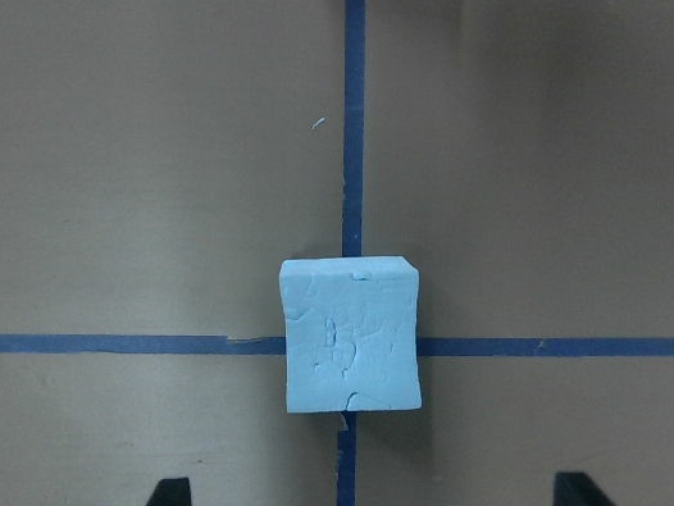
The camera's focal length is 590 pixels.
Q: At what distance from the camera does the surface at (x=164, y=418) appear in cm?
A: 30.7 cm.
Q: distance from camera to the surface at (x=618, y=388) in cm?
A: 31.4 cm.
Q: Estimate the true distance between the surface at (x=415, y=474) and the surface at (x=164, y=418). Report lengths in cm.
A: 13.7 cm.
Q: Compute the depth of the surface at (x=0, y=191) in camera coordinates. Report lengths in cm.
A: 29.1 cm.
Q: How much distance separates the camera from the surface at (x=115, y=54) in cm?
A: 28.7 cm.
